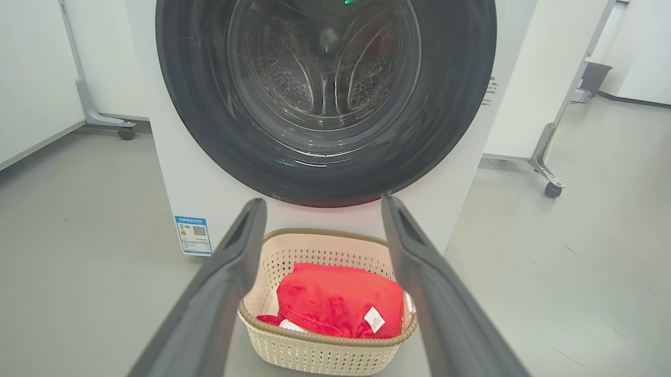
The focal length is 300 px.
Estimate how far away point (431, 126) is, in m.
0.471
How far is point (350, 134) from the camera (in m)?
0.530
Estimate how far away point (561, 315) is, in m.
0.681
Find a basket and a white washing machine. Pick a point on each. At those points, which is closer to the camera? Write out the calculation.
Basket: at (316, 353), depth ≈ 40.9 cm
White washing machine: at (325, 50), depth ≈ 49.0 cm
Comparison: 40.9 < 49.0
Closer: basket
